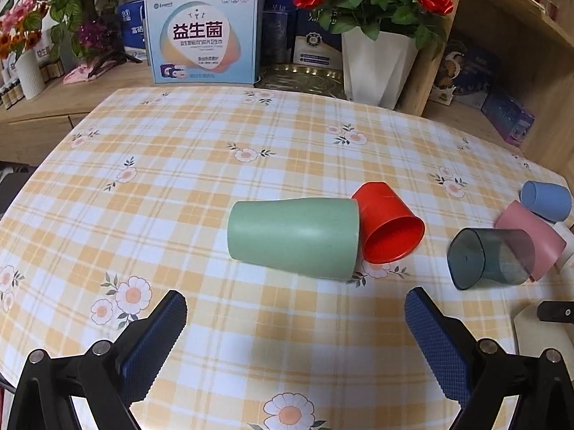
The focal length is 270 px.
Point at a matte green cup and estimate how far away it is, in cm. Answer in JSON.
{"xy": [309, 237], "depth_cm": 20.7}
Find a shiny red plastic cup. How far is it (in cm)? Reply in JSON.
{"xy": [389, 231], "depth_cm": 27.5}
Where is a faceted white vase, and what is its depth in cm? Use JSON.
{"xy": [375, 66], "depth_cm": 45.0}
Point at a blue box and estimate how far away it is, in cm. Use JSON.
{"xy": [202, 35], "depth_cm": 48.4}
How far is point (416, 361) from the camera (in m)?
0.200
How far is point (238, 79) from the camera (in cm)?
57.2
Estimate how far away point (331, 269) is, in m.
0.212
